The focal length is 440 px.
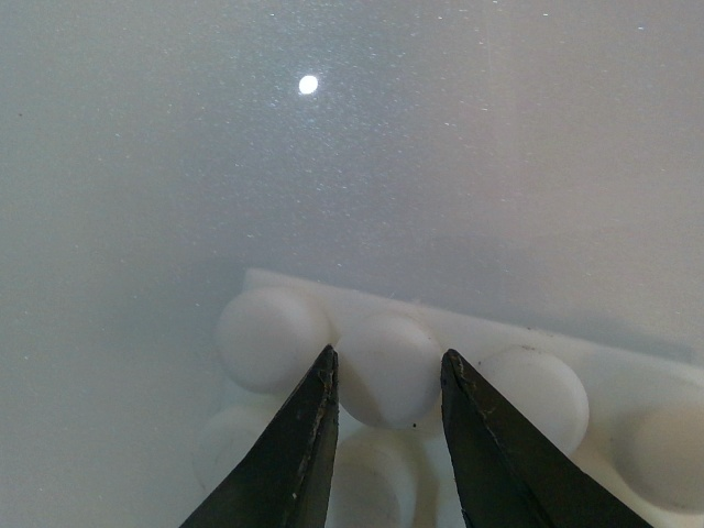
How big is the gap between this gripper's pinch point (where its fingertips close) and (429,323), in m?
0.015

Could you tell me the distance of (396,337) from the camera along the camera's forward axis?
9.9 cm

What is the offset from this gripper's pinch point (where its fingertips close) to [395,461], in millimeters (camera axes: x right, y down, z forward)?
(2, 22, 0)

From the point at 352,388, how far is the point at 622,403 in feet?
0.195

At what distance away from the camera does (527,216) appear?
104 millimetres

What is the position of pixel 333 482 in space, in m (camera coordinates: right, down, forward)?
(-0.004, 0.048, 0.098)

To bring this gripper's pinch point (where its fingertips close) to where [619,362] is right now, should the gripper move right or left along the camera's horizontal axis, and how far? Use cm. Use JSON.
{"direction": "right", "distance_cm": 5.3}

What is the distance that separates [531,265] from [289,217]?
61 millimetres

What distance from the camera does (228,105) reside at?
0.120 m

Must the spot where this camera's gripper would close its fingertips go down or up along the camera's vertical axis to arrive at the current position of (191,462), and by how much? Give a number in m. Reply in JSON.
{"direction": "down", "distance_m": 0.032}

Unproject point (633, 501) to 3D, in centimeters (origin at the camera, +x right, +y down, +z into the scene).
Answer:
(5.9, 4.9, 9.1)

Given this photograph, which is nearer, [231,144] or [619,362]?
[619,362]

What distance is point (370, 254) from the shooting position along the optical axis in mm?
110

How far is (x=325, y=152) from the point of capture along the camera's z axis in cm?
11.3

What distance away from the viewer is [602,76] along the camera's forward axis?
0.100m

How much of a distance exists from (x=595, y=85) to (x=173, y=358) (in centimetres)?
12.8

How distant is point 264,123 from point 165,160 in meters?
0.031

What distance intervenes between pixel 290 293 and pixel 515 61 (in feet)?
0.254

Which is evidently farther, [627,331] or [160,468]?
[160,468]

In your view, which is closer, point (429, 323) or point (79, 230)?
point (429, 323)

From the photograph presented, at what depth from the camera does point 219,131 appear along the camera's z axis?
12.0 centimetres

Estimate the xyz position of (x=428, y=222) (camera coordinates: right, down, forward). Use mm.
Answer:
(19, -11, 108)

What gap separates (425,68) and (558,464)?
9.1cm

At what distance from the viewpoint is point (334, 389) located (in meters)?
0.091

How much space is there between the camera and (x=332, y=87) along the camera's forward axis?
0.113 meters
